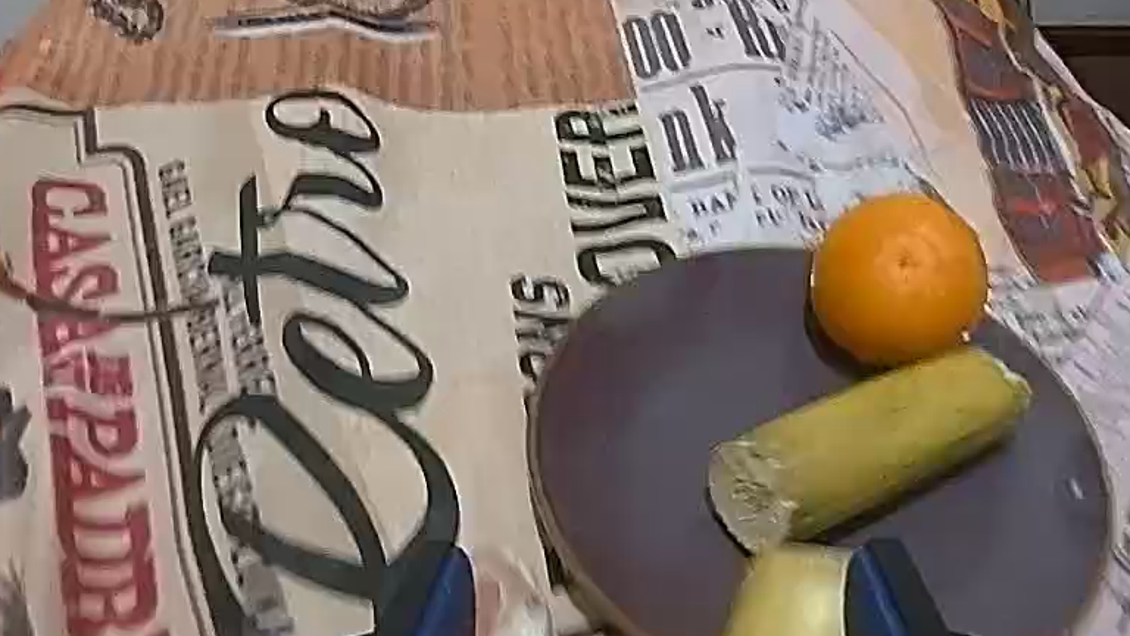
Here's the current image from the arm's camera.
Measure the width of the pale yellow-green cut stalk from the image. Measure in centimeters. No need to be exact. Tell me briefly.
The pale yellow-green cut stalk: about 4 centimeters.

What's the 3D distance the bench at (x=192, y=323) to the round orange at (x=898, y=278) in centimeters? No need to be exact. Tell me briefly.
They're about 26 centimeters apart.

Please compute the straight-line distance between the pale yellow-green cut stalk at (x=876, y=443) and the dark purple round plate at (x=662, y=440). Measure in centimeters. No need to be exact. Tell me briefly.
I'd say 7 centimeters.

